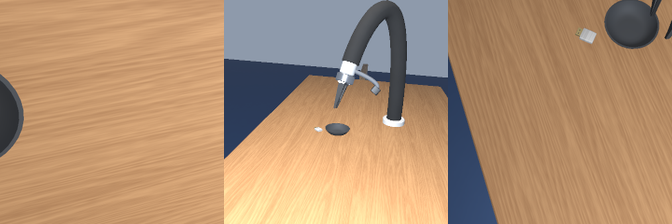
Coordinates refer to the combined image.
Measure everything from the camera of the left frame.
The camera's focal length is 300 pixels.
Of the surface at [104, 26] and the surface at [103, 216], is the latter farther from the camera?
yes
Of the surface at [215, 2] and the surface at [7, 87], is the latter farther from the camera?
no
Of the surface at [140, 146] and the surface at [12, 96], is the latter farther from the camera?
no
